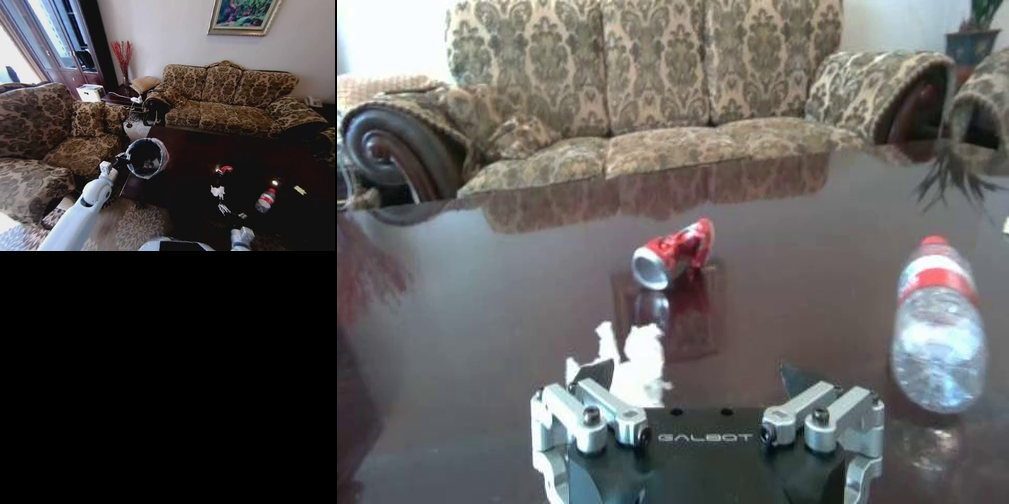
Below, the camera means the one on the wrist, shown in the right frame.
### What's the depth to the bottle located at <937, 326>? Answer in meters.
0.289

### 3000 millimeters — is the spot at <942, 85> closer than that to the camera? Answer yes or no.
yes

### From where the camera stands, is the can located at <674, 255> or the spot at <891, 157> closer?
can located at <674, 255>

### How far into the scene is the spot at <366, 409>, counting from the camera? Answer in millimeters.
333

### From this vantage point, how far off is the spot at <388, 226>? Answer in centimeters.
73.8

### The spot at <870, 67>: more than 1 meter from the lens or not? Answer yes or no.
yes

